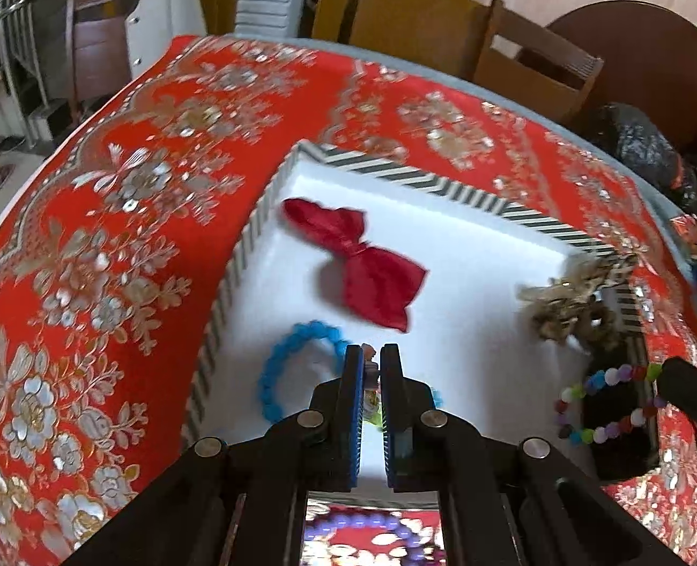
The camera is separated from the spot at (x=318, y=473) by 2.7 inches.
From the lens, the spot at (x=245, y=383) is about 6.8 inches away.
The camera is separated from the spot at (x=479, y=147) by 14.0 inches.
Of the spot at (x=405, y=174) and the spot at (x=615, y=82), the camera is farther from the spot at (x=615, y=82).
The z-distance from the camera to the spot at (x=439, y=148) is 13.1 inches.
